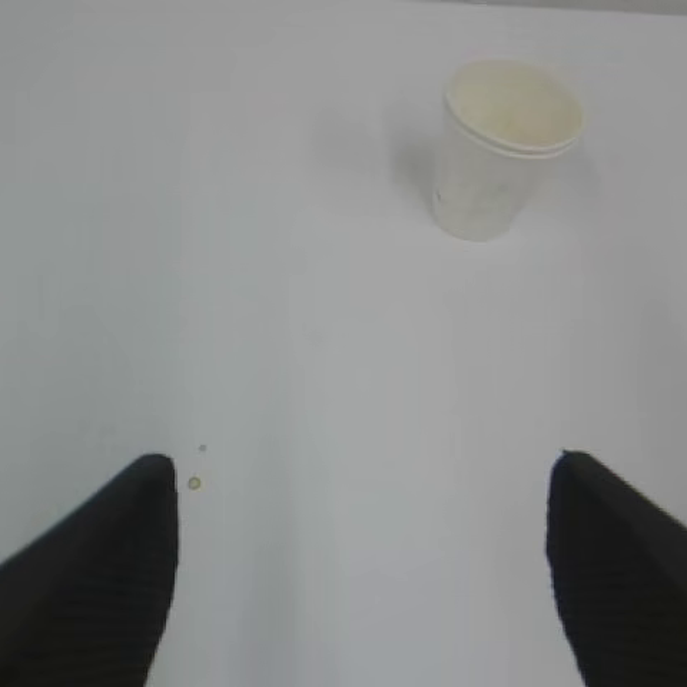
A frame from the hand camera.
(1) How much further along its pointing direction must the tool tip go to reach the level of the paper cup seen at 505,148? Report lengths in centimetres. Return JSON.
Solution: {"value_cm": 26.9}
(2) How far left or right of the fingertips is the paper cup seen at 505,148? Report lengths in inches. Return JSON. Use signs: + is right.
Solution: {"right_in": 3.0}
